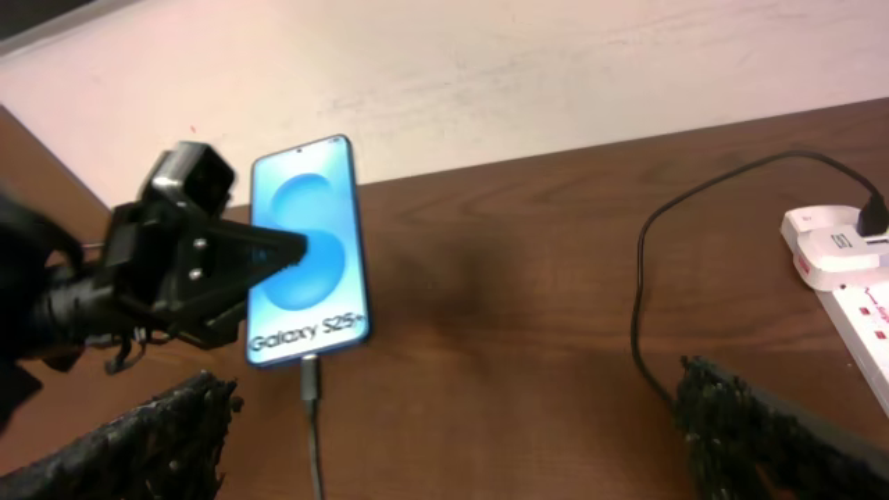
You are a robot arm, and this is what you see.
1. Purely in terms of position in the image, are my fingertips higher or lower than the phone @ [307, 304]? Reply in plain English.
In the image, the fingertips appear lower than the phone @ [307, 304].
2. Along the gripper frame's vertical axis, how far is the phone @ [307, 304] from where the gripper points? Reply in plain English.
The up/down offset of the phone @ [307, 304] from the tool axis, in the tool frame, is 0.067 m down.
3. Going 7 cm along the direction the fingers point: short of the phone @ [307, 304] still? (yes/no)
yes
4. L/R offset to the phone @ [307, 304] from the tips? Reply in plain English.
The side offset from the fingertips to the phone @ [307, 304] works out to 0.078 m to the left.
